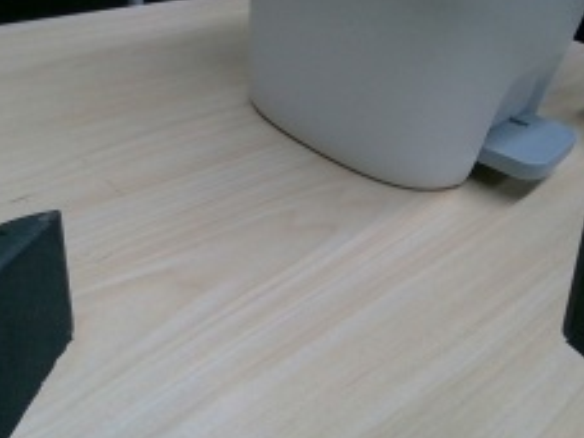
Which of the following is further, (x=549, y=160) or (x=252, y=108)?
(x=252, y=108)

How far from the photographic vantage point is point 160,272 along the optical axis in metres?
0.254

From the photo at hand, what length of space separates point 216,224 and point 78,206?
73 mm

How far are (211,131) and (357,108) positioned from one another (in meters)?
0.100

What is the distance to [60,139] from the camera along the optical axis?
331 mm

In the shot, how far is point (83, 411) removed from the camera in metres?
0.197

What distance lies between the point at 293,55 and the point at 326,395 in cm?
20.0

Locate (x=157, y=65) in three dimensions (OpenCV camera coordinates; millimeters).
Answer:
(-106, -121, 430)

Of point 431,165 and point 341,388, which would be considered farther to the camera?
point 431,165

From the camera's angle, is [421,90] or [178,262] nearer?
[178,262]

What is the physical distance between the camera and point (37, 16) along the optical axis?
85.44 inches

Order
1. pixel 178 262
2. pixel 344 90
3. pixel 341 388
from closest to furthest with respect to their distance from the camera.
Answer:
pixel 341 388, pixel 178 262, pixel 344 90

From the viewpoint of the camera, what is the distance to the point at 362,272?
269 millimetres

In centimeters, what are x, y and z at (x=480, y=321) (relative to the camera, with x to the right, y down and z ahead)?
(8.3, 4.5, 25.2)

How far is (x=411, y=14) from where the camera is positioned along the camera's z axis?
26.8 centimetres

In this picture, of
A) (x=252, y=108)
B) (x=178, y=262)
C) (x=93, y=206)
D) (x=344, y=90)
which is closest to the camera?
(x=178, y=262)

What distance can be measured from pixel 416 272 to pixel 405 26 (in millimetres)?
121

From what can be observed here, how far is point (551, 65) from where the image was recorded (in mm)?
323

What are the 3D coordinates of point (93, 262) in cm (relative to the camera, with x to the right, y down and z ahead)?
(-9.2, 2.0, 25.4)

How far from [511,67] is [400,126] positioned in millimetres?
63

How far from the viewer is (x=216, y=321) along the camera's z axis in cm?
23.5

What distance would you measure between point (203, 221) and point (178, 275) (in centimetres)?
4.0

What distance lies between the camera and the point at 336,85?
314 mm
